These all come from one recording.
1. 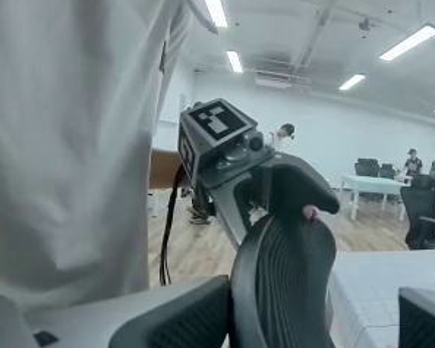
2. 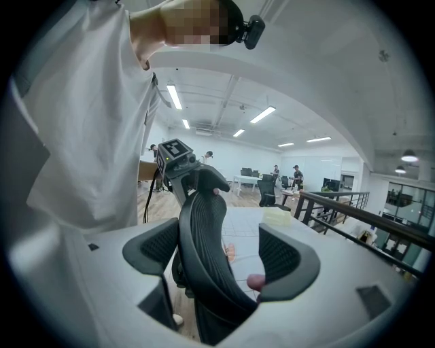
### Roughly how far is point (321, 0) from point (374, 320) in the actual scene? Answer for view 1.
3.69m

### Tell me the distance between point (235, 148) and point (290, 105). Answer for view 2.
3.57m

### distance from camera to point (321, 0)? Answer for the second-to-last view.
2.47m

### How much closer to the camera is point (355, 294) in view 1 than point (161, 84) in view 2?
1.71m

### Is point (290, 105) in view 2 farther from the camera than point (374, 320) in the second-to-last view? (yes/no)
Yes

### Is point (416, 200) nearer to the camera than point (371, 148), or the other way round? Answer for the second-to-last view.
Point (416, 200)

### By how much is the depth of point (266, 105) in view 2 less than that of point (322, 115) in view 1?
1.92m

